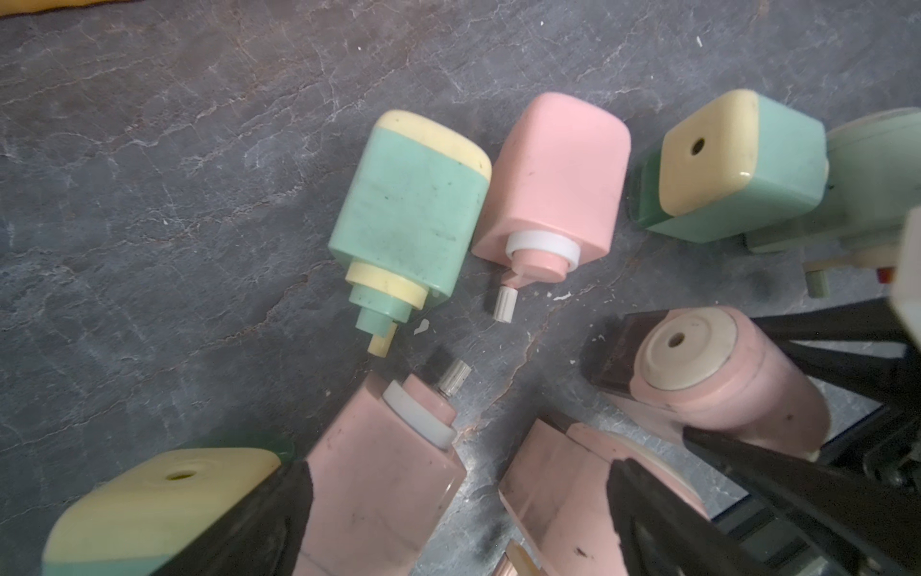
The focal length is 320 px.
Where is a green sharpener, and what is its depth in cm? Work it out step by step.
Position in the image: (413, 209)
Opposite edges: (365, 331), (444, 127)
Apparent size = √((444 − 365)² + (331 − 127)²) = 219 px
True size ≈ 8.6 cm
Distance from the camera = focal length × true size ÷ apparent size = 320 × 8.6 ÷ 219 = 12.6 cm
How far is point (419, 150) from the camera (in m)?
0.129
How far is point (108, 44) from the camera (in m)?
0.183
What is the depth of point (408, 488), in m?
0.116
